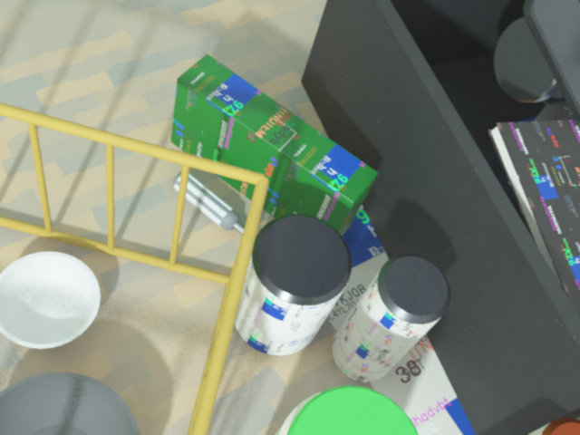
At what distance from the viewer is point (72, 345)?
564 millimetres

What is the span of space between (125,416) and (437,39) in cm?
48.8

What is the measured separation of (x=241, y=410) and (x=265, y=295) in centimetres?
11.1

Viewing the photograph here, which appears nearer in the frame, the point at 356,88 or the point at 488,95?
the point at 356,88

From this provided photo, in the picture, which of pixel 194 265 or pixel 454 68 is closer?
pixel 194 265

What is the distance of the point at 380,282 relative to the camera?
495 mm

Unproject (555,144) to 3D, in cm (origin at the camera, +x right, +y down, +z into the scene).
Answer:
(20.7, -5.7, 56.3)

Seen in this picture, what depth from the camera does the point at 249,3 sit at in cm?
79.4

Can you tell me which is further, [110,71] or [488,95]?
[488,95]

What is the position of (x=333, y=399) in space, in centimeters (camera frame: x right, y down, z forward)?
(2.6, 10.8, 43.0)

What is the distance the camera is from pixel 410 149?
58.4 centimetres

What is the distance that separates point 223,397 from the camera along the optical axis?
22.33 inches

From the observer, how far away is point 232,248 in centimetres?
63.6

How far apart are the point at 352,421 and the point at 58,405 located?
22.8 centimetres

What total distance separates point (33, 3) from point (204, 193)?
284 mm

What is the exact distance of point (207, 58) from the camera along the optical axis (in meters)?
0.620

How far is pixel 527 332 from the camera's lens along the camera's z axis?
0.499 meters

